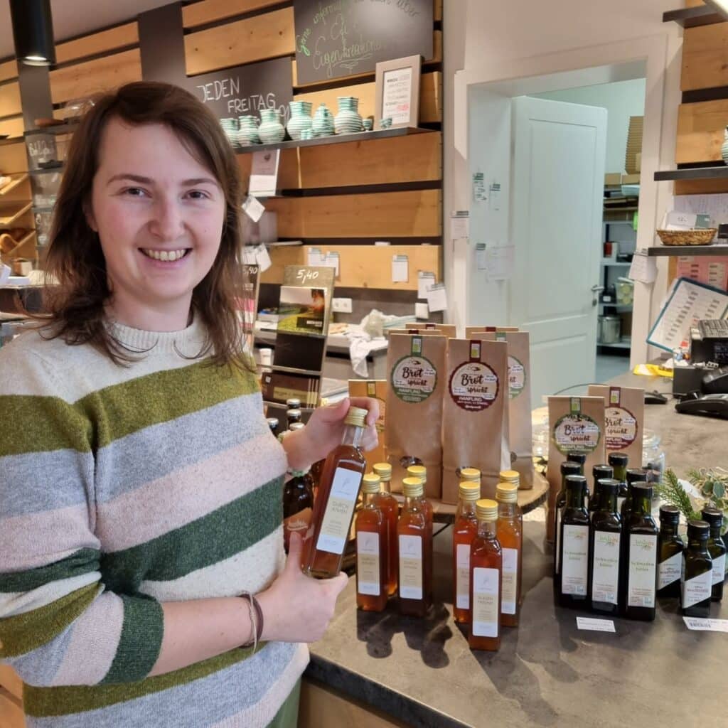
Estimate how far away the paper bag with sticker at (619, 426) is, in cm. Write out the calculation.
Edge pixels: (632, 387), (632, 468)
Physical span ≈ 16.3 cm
Span in pixels = 468 − 387 = 81 px
Focal length ≈ 680 px
Depth = focal length × physical span / span in pixels = 680 × 16.3 / 81 = 136.8 cm
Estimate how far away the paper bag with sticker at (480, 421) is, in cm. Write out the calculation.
Edge pixels: (484, 340), (484, 496)
Physical span ≈ 29.0 cm
Span in pixels = 496 − 340 = 156 px
Depth = focal length × physical span / span in pixels = 680 × 29.0 / 156 = 126.4 cm
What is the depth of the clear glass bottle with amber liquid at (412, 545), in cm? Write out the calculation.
Edge pixels: (415, 476), (414, 615)
Physical span ≈ 23.6 cm
Span in pixels = √((415 − 414)² + (615 − 476)²) = 139 px
Depth = focal length × physical span / span in pixels = 680 × 23.6 / 139 = 115.5 cm
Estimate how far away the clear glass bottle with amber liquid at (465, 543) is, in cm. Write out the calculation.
Edge pixels: (469, 480), (456, 623)
Physical span ≈ 23.6 cm
Span in pixels = √((469 − 456)² + (623 − 480)²) = 144 px
Depth = focal length × physical span / span in pixels = 680 × 23.6 / 144 = 111.4 cm
